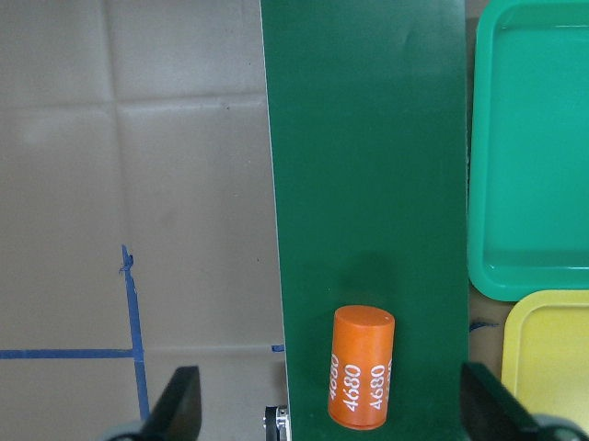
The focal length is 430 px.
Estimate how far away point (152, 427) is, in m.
0.109
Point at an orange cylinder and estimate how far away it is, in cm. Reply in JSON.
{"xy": [363, 328], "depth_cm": 30.6}
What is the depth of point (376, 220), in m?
0.332
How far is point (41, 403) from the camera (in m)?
0.448
